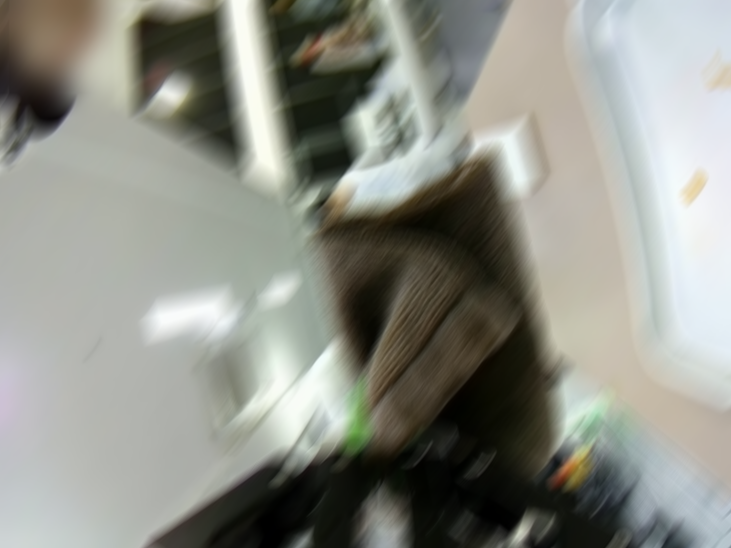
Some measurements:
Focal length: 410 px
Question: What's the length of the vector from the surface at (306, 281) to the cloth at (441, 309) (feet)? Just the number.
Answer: 18.9

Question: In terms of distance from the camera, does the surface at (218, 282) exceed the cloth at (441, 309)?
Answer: Yes.

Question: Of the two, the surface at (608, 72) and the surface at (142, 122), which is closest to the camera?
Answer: surface at (608, 72)

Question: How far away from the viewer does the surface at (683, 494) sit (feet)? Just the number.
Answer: 1.6

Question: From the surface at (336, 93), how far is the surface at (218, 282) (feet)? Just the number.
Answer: 12.5

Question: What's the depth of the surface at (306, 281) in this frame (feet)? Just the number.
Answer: 19.1

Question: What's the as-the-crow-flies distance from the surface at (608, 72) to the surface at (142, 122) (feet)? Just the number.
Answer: 10.4

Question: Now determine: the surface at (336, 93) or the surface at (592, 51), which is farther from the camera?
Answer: surface at (336, 93)

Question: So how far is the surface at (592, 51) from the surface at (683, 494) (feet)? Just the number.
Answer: 2.2

